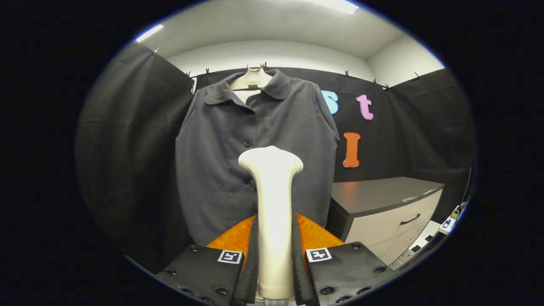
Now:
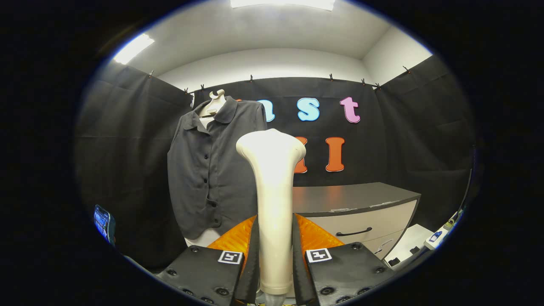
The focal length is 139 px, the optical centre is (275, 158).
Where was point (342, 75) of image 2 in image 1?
[354, 73]
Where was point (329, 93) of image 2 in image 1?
[345, 88]
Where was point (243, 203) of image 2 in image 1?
[308, 208]
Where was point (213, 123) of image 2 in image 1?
[257, 98]
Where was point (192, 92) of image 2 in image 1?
[194, 77]
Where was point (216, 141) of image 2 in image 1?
[263, 122]
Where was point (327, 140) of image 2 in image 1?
[345, 135]
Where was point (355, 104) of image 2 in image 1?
[369, 102]
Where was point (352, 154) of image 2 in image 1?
[367, 150]
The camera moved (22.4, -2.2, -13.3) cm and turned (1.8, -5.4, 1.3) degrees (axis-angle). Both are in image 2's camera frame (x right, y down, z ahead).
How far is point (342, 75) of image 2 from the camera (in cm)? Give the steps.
In image 1: (354, 73)
Lens distortion: too large to triangulate
Depth ≈ 126.4 cm
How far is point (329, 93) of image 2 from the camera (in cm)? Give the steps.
In image 1: (345, 88)
Lens distortion: too large to triangulate
Depth ≈ 112.3 cm
